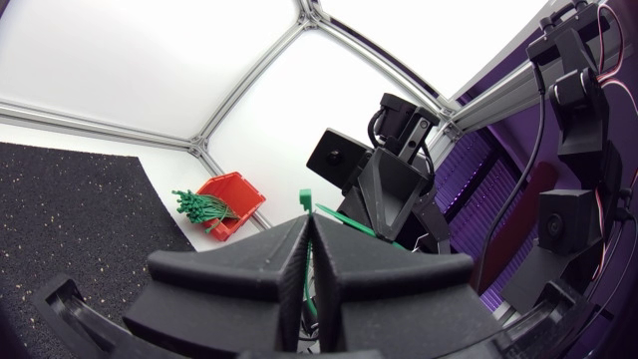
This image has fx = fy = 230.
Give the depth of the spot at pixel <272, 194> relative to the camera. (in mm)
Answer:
The camera is 843 mm from the spot at pixel <272, 194>.
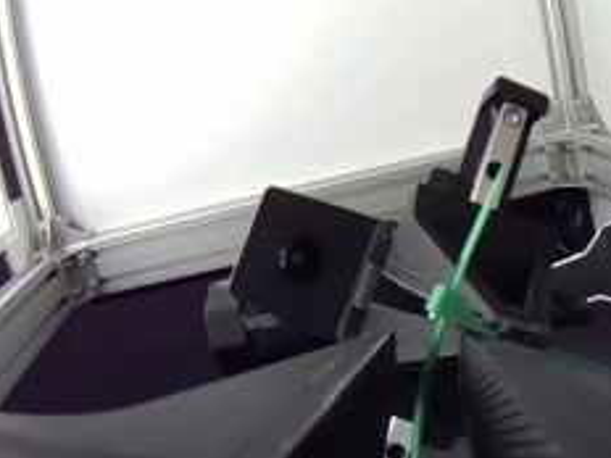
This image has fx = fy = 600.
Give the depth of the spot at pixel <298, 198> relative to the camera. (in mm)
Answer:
The camera is 211 mm from the spot at pixel <298, 198>.
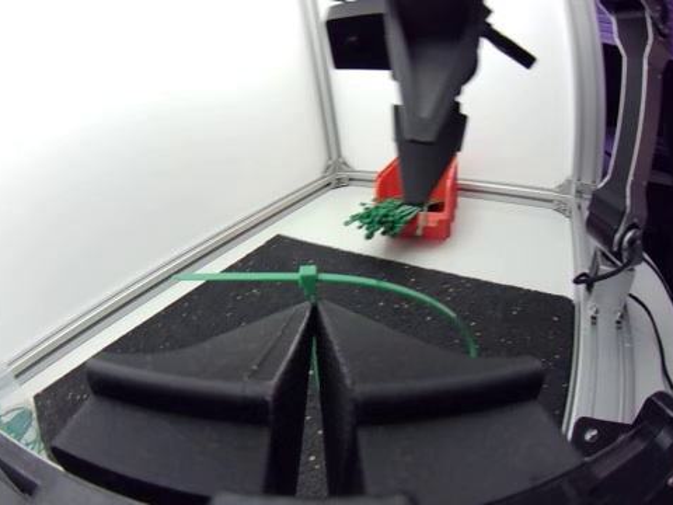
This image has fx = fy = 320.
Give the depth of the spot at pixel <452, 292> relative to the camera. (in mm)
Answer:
The camera is 438 mm from the spot at pixel <452, 292>.
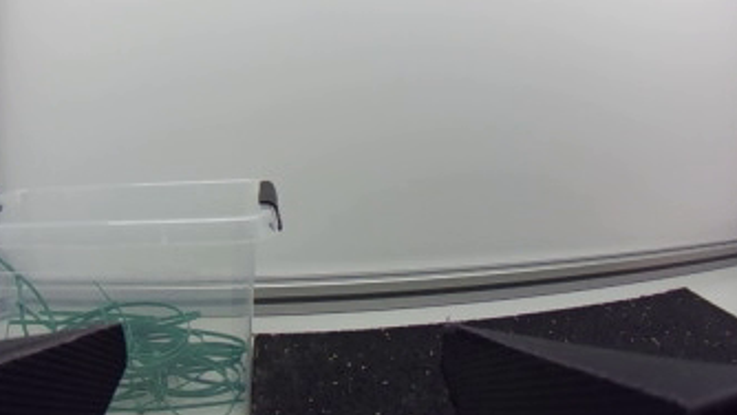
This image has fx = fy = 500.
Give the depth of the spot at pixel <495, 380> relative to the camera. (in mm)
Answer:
The camera is 86 mm from the spot at pixel <495, 380>.
